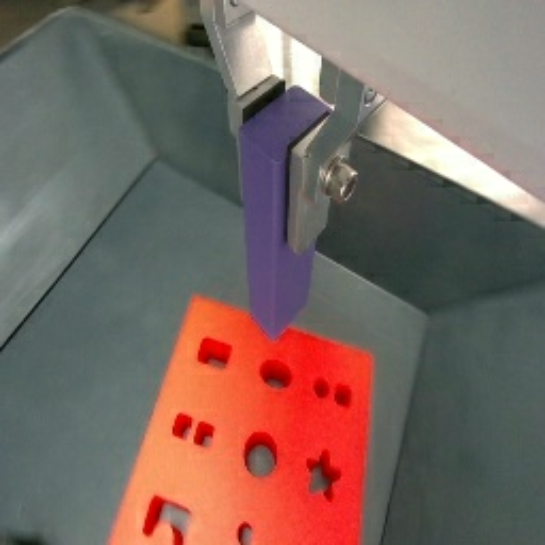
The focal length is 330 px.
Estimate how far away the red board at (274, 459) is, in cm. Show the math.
Actual size ≈ 22.7 cm
Endpoints: (152, 419), (362, 489)
Apparent size = √((362 − 152)² + (489 − 419)²) = 221 px
Distance from the camera = focal length × actual size ÷ apparent size = 330 × 22.7 ÷ 221 = 33.9 cm
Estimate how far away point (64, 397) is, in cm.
41.1
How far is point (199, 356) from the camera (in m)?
0.39
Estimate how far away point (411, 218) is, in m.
0.42
